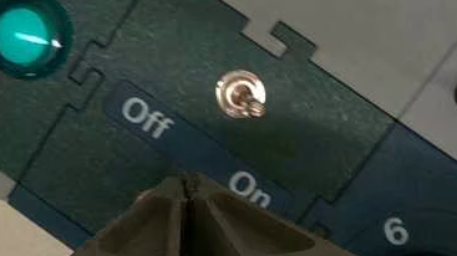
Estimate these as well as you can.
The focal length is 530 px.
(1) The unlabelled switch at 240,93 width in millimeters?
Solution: 18
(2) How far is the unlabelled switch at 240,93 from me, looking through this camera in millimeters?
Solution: 192
